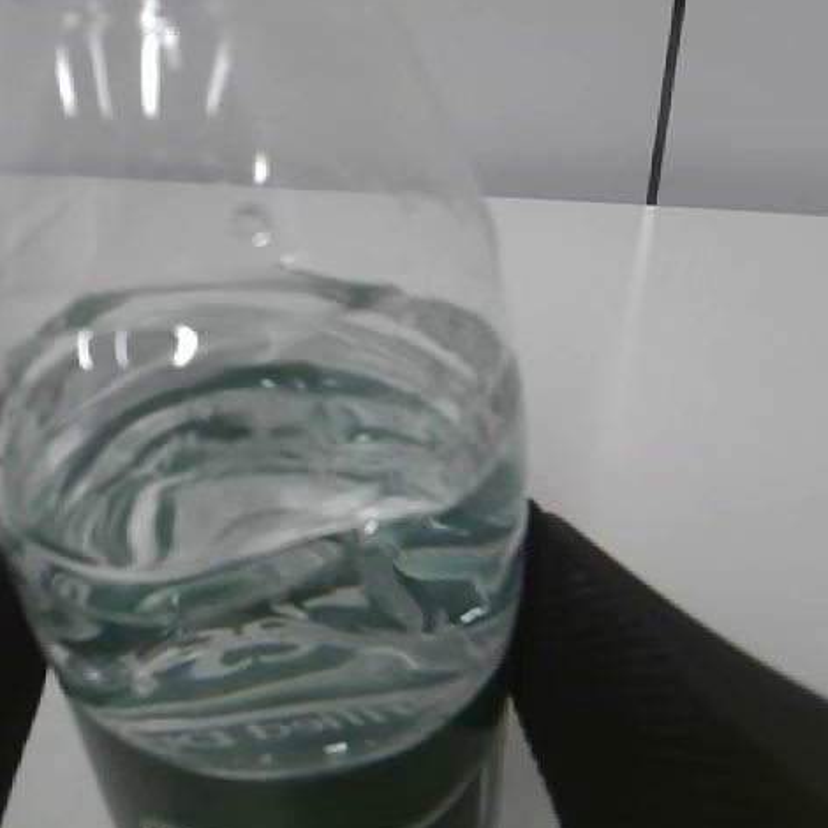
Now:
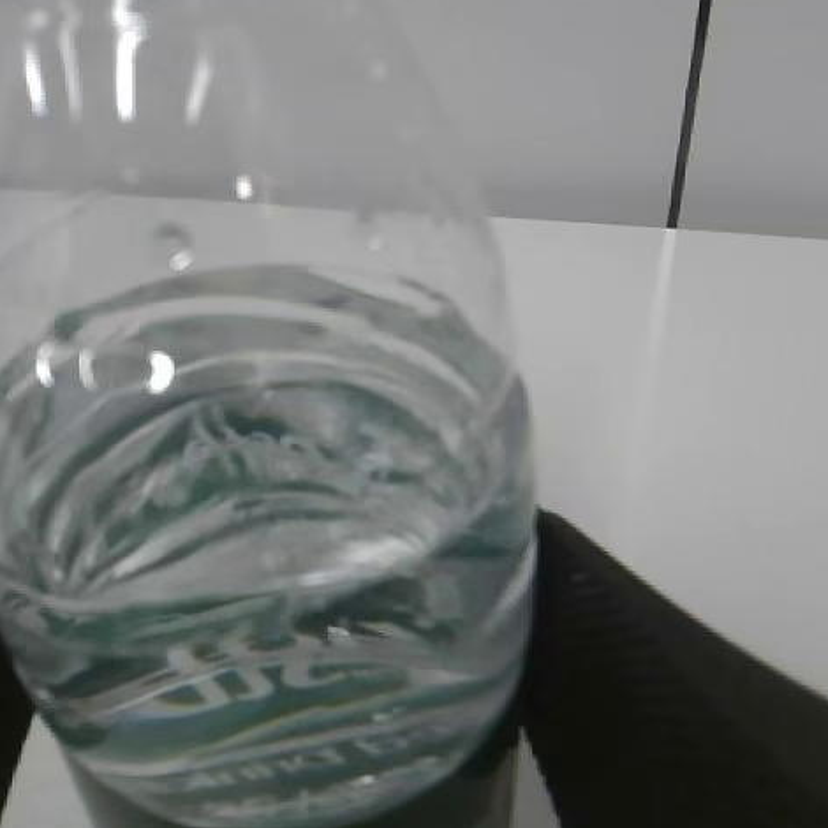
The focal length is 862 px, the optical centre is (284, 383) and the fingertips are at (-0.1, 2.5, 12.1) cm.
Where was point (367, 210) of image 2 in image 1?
[370, 194]
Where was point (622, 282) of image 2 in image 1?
[604, 259]
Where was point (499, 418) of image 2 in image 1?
[496, 396]
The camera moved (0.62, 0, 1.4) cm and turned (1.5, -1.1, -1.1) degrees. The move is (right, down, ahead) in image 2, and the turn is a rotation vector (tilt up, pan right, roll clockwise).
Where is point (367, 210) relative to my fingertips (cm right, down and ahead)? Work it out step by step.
In image 1: (370, 194)
Lens distortion: small, but the shift is too small to rely on once the turn is undone
Depth by eye ≈ 36.9 cm
Right of the camera = (x - centre x) * depth / focal length = (367 - 284) * 36.9 / 862 = 3.6 cm
Down from the camera = (y - centre y) * depth / focal length = (210 - 383) * 36.9 / 862 = -7.4 cm
Offset = (right, down, depth) - fingertips = (3.6, -7.4, 36.9) - (-0.1, 2.5, 12.1) = (3.7, -9.9, 24.8) cm
Is that point where the fingertips would close? no
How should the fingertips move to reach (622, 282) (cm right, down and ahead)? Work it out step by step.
In image 1: (604, 259)
Lens distortion: small
With the camera's turn undone = (604, 259) rotated by (-1.5, 1.1, 1.1) degrees = (624, 287)
Disparity in y = 287 - 282 = 5 px, too small to triangulate
Depth by eye ≈ 30.7 cm
Right of the camera = (x - centre x) * depth / focal length = (622 - 284) * 30.7 / 862 = 12.0 cm
Down from the camera = (y - centre y) * depth / focal length = (282 - 383) * 30.7 / 862 = -3.6 cm
Offset = (right, down, depth) - fingertips = (12.0, -3.6, 30.7) - (-0.1, 2.5, 12.1) = (12.1, -6.1, 18.6) cm
Is that point where the fingertips would close? no
